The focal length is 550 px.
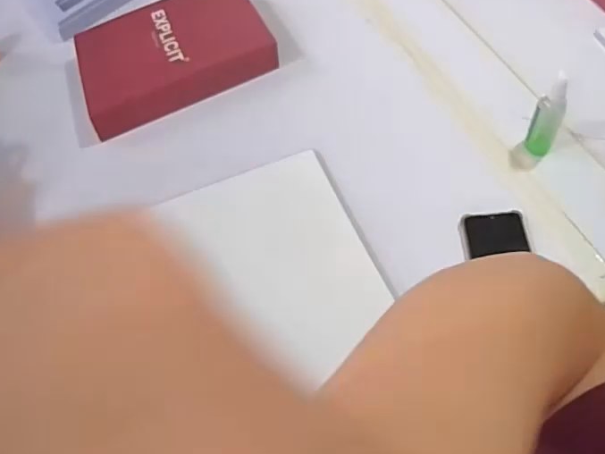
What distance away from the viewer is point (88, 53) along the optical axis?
0.825 metres

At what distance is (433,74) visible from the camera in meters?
0.818

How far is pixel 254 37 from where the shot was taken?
2.707ft

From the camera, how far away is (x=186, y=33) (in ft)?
2.721

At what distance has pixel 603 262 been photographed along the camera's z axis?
1.969 ft
